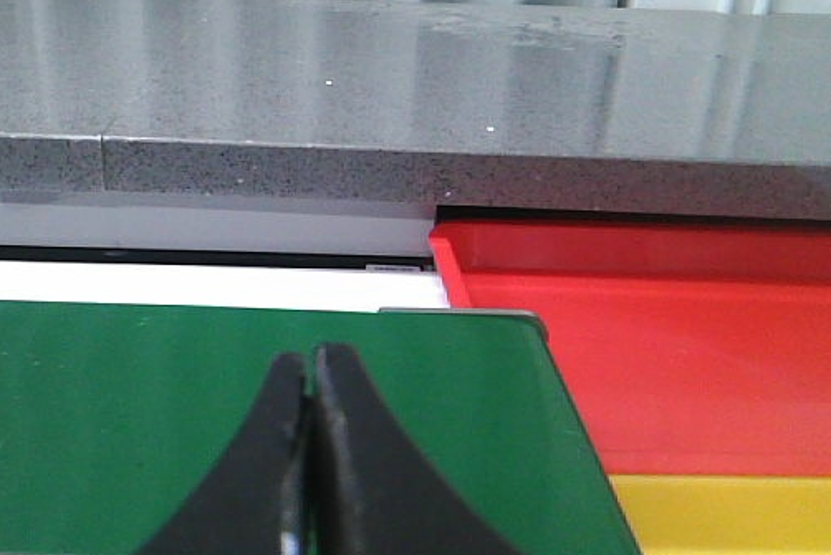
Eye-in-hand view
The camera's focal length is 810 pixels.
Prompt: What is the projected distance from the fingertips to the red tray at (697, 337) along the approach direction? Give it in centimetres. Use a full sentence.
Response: Along the gripper's pointing direction, the red tray at (697, 337) lies ahead of the fingertips by 33.6 cm.

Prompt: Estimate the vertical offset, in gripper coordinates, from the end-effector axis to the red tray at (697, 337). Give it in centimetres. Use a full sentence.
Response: The gripper's vertical error to the red tray at (697, 337), expressed in its own frame, is 18.5 cm down.

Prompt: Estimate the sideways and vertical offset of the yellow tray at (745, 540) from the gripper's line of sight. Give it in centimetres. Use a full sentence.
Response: Aiming the tool tip at the yellow tray at (745, 540) without moving forward requires 17.8 cm right and 18.5 cm down.

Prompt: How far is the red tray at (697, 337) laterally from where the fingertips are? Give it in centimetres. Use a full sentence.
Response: Compared with the fingertips, the red tray at (697, 337) sits off to the side by 22.9 cm right.

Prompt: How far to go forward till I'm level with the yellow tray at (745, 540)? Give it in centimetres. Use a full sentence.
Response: The yellow tray at (745, 540) lies ahead of the gripper tips, along the gripper axis, by 17.2 cm.

